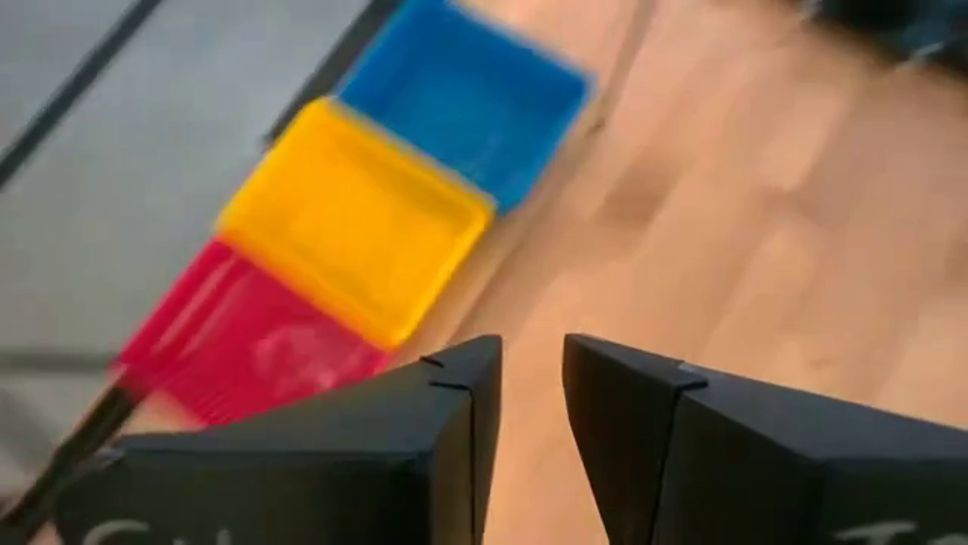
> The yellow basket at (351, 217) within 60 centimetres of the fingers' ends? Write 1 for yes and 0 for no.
1
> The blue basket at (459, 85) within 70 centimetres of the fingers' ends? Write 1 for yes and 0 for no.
1
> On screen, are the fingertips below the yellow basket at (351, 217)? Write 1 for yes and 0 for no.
1
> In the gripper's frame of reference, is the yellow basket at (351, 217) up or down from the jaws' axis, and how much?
3.5 centimetres down
